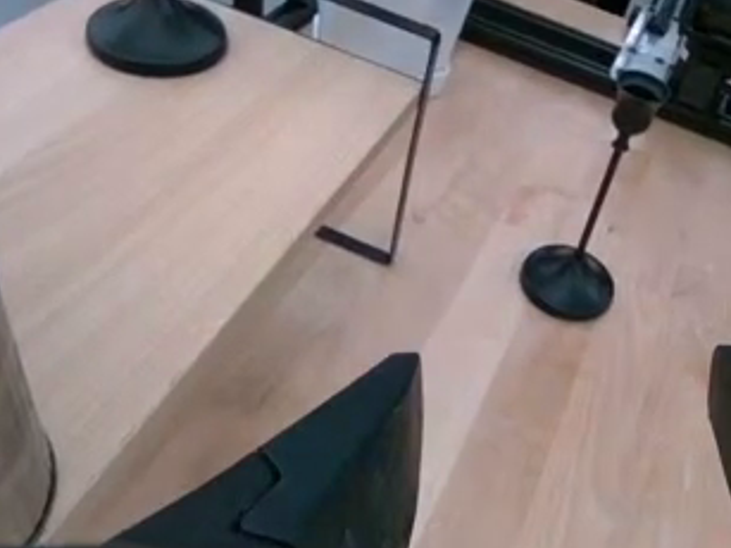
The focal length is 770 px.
What depth would a depth sensor at the camera report for point column 525, row 487?

43 cm

What's the spatial distance between point column 525, row 487 and point column 1, row 313?

31 cm

From this vantage point, how far off is point column 91, row 8?

44 cm

From the viewpoint of this shot, is point column 77, row 232 under 40 cm away? Yes or no?

Yes

What's the camera depth reading for point column 296, row 151?

37 cm

Which is at less depth: point column 1, row 313 or point column 517, row 391?

Point column 1, row 313

Work out how far point column 363, row 241 is from the camera's viewpoint.

55 cm

How far is point column 363, row 241 away from point column 517, row 391?

15 cm

